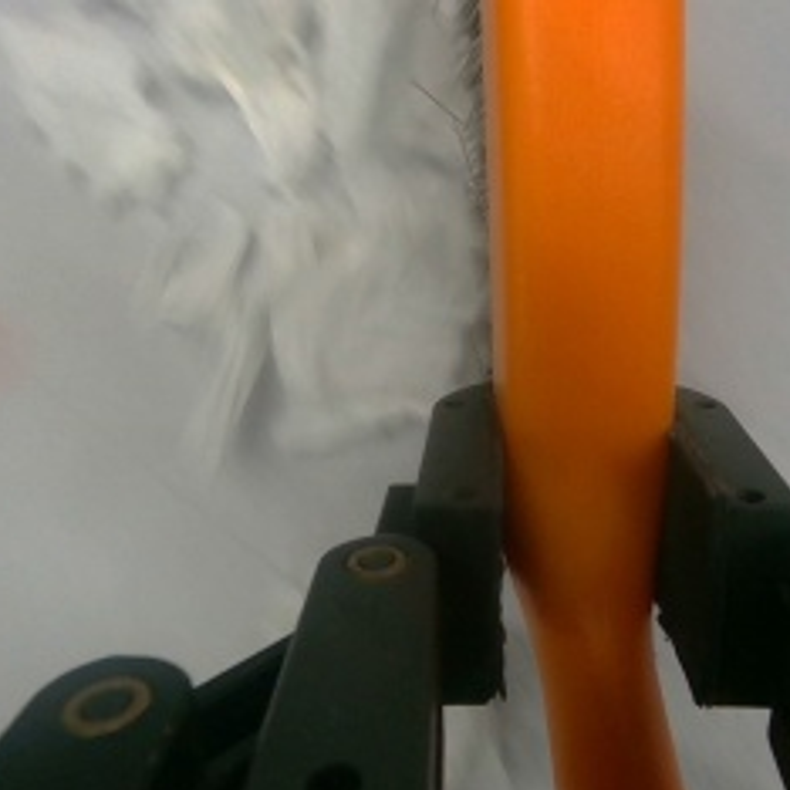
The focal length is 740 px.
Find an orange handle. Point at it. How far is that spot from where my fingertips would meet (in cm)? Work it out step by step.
Where the fingertips would meet: pixel (566, 461), depth ≈ 11.2 cm
Orange handle: pixel (582, 55), depth ≈ 8.3 cm
Forward = object depth − fingertip depth = 8.3 − 11.2 = -2.9 cm
Right of the fingertips ≈ 0.0 cm
Down from the fingertips ≈ -4.8 cm
Straight-line distance = √(forward² + right² + down²) = √((-2.9)² + 0.0² + (-4.8)²) = 5.6 cm
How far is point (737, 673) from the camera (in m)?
0.079
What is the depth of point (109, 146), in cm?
18.0
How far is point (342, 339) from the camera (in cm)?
16.8
